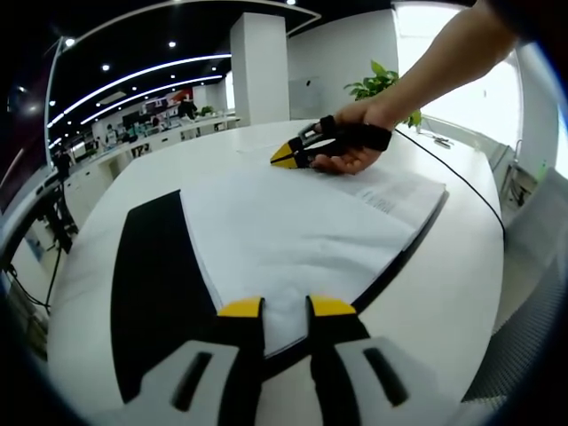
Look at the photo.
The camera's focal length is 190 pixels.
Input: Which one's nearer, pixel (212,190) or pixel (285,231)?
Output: pixel (285,231)
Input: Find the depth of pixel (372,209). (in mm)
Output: 198 mm
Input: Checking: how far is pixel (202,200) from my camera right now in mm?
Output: 255 mm
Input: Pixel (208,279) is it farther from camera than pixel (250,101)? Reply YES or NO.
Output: NO
